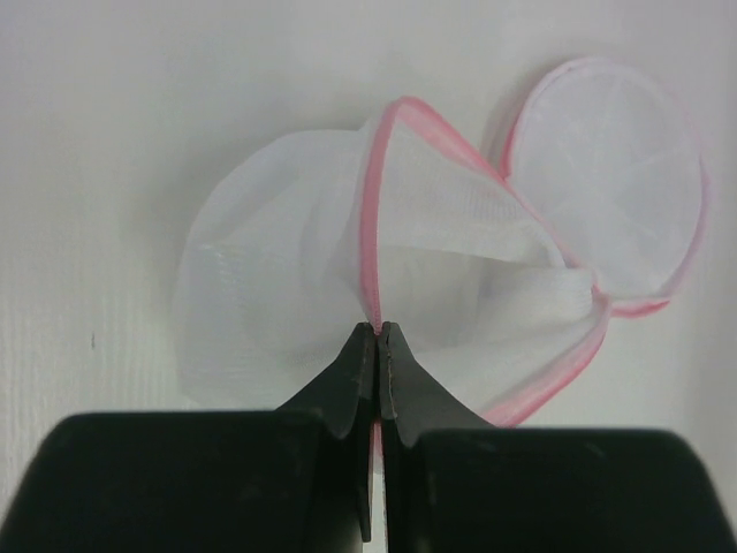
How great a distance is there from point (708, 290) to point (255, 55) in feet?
1.15

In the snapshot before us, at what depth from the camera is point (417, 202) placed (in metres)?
0.22

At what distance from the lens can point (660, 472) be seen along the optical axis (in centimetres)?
3.1

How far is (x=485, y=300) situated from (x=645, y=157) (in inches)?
6.85

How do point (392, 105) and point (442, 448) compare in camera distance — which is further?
point (392, 105)

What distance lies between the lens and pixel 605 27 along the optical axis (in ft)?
0.95

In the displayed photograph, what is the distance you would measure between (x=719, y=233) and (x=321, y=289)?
31.7 centimetres

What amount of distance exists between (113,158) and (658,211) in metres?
0.33

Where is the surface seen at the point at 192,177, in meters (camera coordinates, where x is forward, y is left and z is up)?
(0.210, 0.085, 0.046)

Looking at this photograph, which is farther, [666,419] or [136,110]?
[666,419]

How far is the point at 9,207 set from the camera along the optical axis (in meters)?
0.19

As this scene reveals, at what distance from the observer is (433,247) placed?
0.22m

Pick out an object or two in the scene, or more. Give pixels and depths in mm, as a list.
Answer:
- laundry bag (278, 288): 204 mm

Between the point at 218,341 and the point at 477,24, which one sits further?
the point at 477,24

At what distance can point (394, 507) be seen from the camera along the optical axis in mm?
63

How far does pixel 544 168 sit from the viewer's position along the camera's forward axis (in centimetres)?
27.7

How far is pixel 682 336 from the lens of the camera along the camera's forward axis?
327 millimetres

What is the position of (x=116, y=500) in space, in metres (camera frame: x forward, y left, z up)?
(0.030, 0.018, -0.015)
